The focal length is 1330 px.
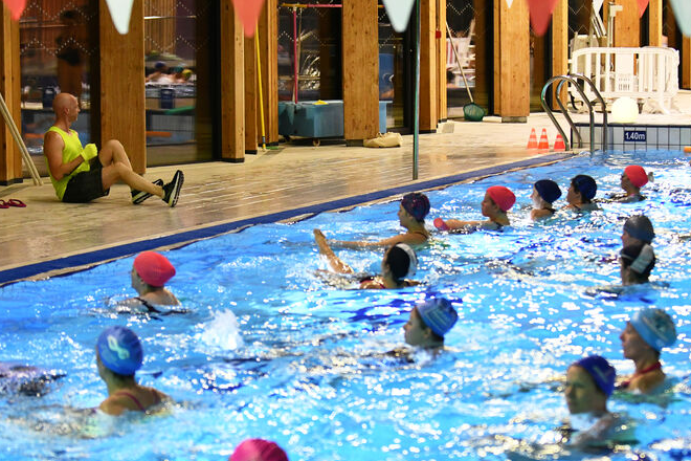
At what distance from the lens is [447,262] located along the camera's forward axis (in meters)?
10.1

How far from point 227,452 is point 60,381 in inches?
53.7

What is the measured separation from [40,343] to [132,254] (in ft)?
7.08

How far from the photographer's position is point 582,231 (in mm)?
11542

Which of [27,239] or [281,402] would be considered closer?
[281,402]

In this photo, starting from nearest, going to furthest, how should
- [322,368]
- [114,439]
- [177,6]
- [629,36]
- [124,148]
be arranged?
[114,439] < [322,368] < [124,148] < [177,6] < [629,36]

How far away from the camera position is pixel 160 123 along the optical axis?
52.5ft

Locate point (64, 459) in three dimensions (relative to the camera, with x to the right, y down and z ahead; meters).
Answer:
(-1.19, 0.97, 5.60)

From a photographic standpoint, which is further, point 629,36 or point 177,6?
point 629,36

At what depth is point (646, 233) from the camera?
9.26 metres

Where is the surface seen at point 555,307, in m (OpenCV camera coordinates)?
(1.36, 0.50, 8.59)

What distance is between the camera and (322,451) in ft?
19.3

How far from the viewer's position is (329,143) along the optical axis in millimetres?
19328

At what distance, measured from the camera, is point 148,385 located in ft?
22.3

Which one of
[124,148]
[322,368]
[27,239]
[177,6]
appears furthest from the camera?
[177,6]

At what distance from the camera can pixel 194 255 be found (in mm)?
9951

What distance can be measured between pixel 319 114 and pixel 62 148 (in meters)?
7.47

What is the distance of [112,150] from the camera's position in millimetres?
12350

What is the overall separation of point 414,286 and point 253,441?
4.77 metres

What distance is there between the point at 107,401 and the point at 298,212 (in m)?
5.75

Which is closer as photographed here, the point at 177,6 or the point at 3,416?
the point at 3,416

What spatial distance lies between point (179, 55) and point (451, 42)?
1013 cm

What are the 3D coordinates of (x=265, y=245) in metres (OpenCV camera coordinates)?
(-0.63, 0.12, 10.50)
